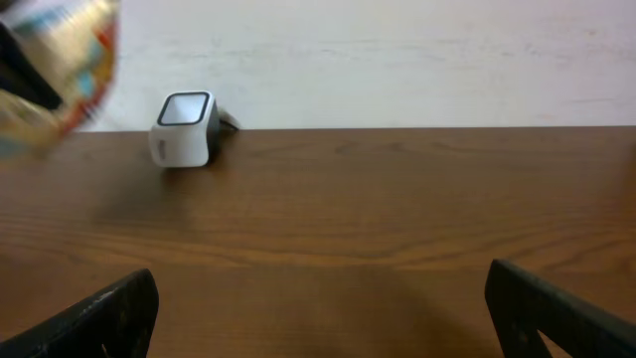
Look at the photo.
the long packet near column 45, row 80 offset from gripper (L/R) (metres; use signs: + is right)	-0.217
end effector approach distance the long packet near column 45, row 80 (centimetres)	19.1
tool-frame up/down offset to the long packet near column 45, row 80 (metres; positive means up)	0.036
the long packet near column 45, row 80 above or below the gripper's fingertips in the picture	above
